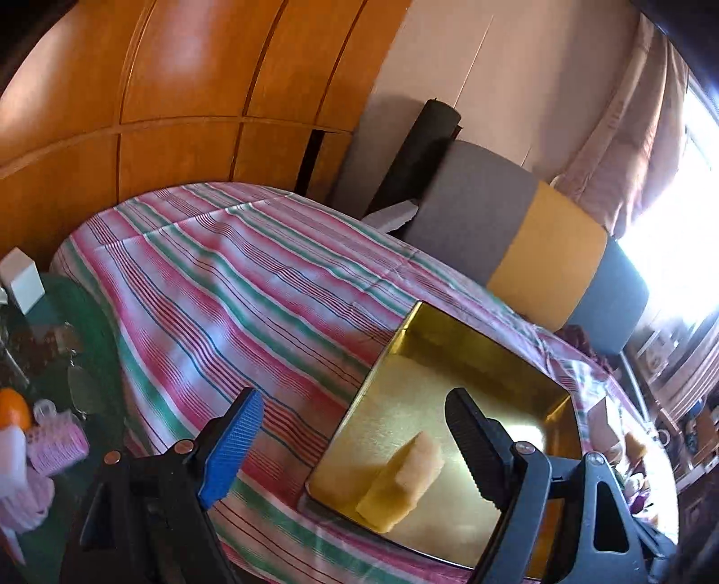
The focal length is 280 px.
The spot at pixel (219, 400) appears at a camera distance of twenty-one centimetres.
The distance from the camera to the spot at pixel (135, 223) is thirty-five centimetres.
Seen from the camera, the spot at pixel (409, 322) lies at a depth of thirty-five centimetres.
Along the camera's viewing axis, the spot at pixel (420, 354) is thirty-three centimetres out.
